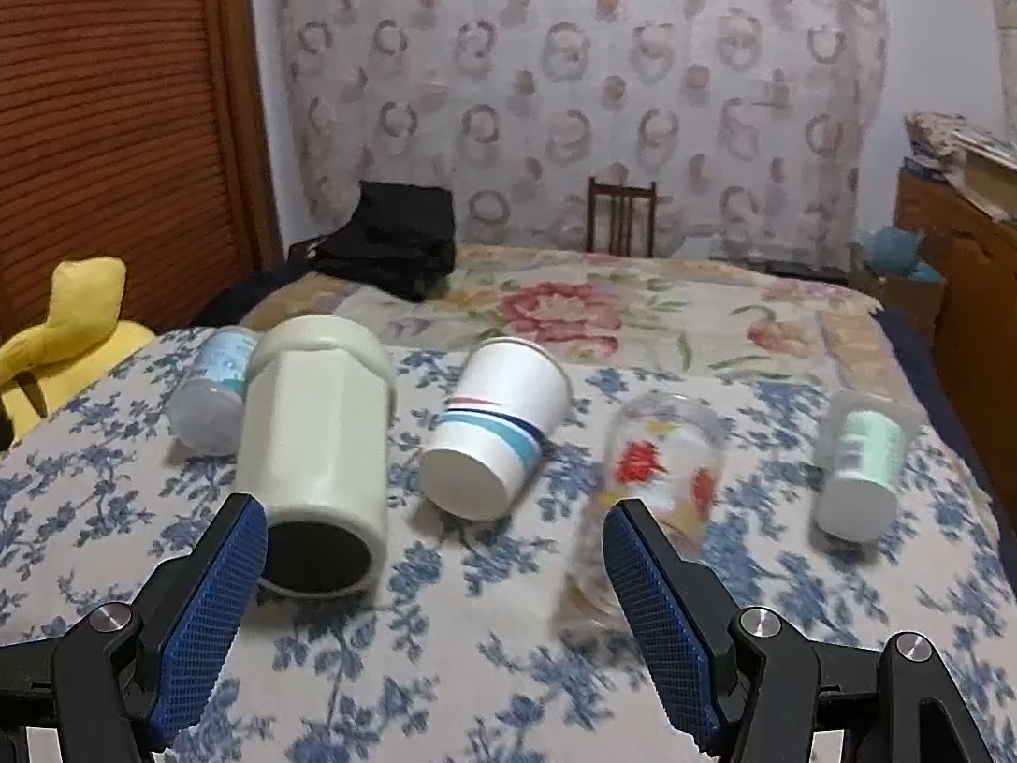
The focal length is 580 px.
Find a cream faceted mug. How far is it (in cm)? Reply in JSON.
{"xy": [315, 452], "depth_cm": 24.0}
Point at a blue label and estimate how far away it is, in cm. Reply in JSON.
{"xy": [227, 358], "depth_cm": 36.0}
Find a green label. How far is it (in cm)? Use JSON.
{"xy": [863, 462], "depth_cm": 23.0}
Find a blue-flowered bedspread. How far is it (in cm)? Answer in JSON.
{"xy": [451, 715], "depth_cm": 19.4}
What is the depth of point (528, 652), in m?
0.218
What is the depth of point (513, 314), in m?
1.151
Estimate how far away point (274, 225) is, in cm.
220.0
